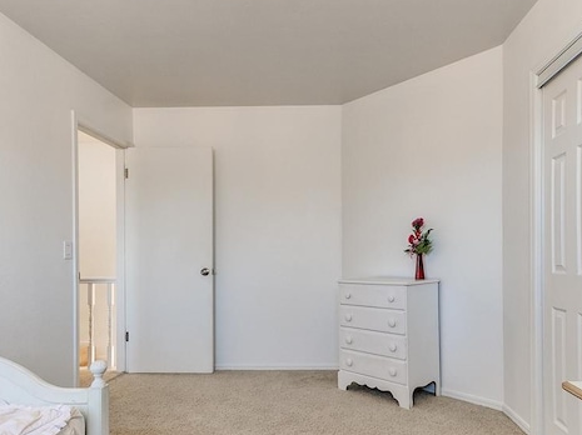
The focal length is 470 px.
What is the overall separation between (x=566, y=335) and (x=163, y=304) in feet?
9.68

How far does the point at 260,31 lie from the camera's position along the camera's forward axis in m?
2.69

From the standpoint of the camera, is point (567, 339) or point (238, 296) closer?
point (567, 339)

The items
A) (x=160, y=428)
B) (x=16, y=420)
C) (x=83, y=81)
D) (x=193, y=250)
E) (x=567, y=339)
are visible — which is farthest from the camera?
(x=193, y=250)

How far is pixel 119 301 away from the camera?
3.98m

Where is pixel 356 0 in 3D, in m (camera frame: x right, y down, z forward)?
(0.32, -1.08, 2.36)

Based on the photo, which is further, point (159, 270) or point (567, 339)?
point (159, 270)

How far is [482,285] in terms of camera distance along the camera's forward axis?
3.06m

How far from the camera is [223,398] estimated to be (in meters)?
3.22

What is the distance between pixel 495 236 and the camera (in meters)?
3.00

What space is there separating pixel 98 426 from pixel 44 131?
1967mm

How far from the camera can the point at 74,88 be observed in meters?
3.11

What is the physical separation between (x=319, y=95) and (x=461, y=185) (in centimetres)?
138

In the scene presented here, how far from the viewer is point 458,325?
320cm

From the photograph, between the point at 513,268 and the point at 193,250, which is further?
the point at 193,250

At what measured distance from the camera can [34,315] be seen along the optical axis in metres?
2.60

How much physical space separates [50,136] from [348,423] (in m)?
2.48

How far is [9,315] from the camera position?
238 cm

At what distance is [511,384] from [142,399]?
7.84 feet

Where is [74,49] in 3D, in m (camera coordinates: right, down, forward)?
(-1.33, -1.03, 2.85)

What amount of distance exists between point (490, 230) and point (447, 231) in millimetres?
319

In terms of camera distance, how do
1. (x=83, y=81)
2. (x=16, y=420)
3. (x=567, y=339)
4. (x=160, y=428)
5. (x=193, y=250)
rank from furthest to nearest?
(x=193, y=250)
(x=83, y=81)
(x=160, y=428)
(x=567, y=339)
(x=16, y=420)

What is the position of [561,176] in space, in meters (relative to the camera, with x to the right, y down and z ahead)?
(1.29, -0.19, 2.26)
